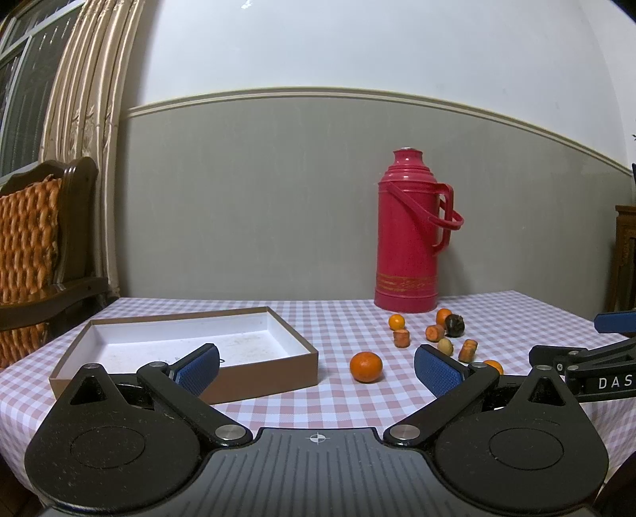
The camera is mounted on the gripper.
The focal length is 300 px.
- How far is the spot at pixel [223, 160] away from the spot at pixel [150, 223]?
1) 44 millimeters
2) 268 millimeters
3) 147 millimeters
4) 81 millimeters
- 2
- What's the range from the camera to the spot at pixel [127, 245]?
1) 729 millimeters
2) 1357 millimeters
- 1
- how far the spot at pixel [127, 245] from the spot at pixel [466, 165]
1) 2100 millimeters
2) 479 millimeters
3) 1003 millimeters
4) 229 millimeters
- 3
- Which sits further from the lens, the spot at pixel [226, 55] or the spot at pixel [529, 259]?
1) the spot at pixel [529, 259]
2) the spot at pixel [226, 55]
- 1
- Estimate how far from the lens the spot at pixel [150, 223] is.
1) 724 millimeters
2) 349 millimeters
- 1
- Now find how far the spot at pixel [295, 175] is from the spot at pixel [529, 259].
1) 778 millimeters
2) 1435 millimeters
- 1
